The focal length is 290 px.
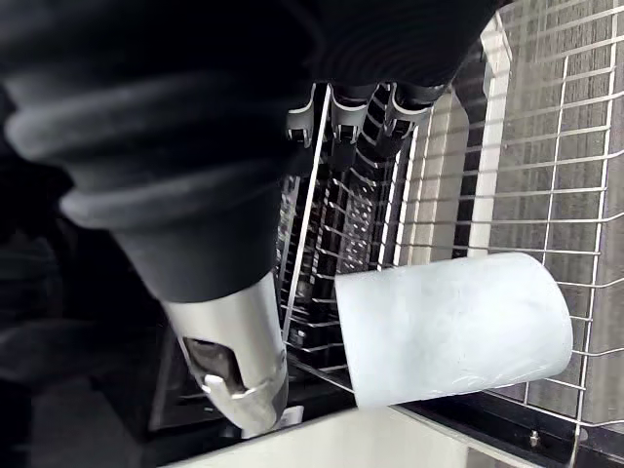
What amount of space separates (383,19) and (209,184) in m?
0.043

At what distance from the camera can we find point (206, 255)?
5.7cm

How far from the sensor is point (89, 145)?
0.045 meters

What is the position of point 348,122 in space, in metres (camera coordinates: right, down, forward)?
(0.023, -0.062, 0.147)

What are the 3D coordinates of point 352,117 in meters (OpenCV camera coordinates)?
(0.024, -0.063, 0.143)

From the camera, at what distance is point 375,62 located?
63 millimetres

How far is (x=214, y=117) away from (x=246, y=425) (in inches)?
3.28

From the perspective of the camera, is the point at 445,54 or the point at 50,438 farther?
the point at 50,438

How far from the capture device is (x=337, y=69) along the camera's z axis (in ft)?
0.204

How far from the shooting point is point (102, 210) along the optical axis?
0.051 metres

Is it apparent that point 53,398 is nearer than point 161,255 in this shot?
No

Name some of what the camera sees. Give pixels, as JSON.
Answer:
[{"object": "cup", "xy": [448, 326]}]

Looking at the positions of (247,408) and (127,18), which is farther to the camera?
(247,408)

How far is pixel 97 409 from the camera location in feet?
0.471

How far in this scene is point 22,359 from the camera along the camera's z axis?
127 millimetres

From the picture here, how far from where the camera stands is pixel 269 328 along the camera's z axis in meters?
0.073

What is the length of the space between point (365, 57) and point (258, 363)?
73 millimetres
